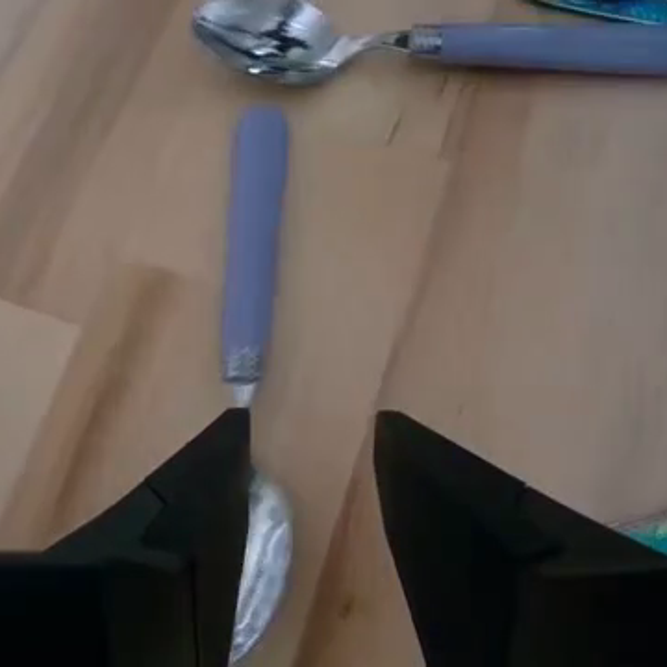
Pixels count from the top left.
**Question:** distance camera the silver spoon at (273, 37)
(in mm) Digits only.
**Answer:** 194

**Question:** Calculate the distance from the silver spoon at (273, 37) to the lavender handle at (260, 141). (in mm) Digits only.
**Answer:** 33

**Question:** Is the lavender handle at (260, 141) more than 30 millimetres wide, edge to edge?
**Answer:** no

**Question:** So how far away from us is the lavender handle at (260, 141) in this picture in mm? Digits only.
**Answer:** 199

